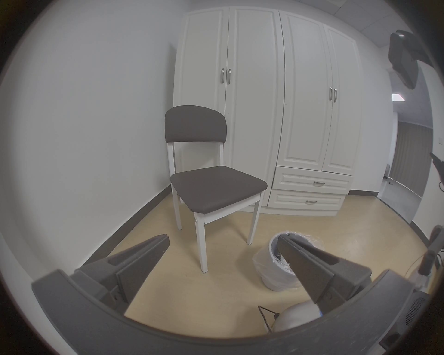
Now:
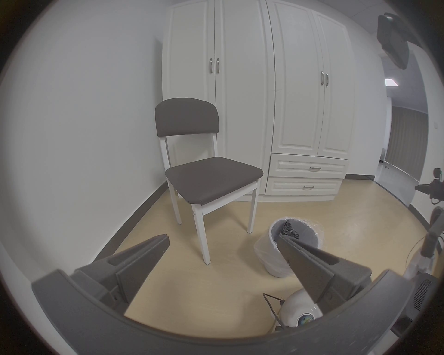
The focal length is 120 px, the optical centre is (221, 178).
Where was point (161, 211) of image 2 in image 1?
[162, 215]
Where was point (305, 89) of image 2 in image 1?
[313, 104]
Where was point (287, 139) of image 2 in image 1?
[292, 153]
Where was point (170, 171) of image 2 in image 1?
[175, 176]
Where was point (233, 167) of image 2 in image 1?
[238, 177]
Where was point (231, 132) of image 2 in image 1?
[237, 142]
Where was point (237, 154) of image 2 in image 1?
[242, 165]
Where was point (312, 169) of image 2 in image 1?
[316, 183]
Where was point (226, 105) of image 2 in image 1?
[235, 116]
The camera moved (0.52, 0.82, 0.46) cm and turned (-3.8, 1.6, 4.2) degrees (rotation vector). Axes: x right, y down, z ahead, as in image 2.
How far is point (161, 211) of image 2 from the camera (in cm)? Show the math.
In image 1: (162, 215)
Lens distortion: too large to triangulate
Estimated depth ≈ 93.1 cm
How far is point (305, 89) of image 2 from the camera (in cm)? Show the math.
In image 1: (313, 104)
Lens distortion: too large to triangulate
Estimated depth ≈ 60.4 cm
